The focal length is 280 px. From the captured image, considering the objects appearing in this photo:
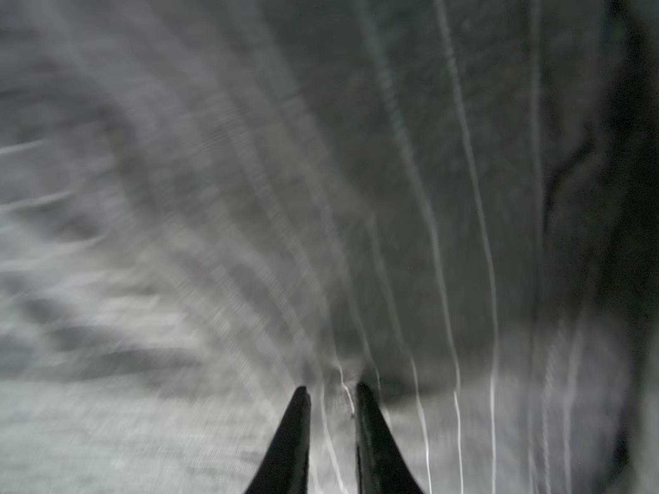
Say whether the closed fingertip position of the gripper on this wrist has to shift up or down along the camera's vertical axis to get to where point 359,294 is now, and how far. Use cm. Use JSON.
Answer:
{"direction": "up", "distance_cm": 3.7}

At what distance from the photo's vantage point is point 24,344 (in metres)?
0.10

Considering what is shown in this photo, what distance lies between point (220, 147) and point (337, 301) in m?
0.05

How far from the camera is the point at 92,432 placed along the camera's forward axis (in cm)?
12.6

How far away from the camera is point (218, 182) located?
70mm

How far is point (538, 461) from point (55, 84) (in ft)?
0.61

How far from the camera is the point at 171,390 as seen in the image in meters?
0.11

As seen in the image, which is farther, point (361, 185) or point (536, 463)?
point (536, 463)

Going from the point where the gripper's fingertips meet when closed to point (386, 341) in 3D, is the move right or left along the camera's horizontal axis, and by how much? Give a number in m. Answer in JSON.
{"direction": "right", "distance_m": 0.019}

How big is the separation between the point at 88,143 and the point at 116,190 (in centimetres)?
1.2

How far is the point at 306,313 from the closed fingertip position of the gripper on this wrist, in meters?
0.03

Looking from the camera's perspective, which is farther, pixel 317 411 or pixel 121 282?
pixel 317 411

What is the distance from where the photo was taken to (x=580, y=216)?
70 mm

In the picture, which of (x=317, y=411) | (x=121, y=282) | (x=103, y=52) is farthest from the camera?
(x=317, y=411)

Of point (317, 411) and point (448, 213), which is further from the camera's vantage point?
point (317, 411)

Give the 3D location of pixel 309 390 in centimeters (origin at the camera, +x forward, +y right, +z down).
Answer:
(10.0, -0.7, 4.8)

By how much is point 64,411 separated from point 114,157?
11.6 cm

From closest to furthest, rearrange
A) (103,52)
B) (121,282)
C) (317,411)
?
(103,52) < (121,282) < (317,411)

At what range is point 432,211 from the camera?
0.07 metres

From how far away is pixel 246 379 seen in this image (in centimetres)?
10.1

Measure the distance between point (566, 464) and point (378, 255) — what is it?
110mm

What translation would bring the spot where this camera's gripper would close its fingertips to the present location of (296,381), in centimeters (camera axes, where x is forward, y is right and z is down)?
(0.4, -1.1, -0.5)

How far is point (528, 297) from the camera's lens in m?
0.08

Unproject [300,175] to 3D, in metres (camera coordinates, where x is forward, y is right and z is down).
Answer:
(0.069, -0.007, -0.017)

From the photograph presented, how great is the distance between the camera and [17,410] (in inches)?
4.80

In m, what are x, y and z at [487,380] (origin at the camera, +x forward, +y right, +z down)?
(0.092, 0.052, 0.041)

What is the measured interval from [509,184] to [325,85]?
0.05 m
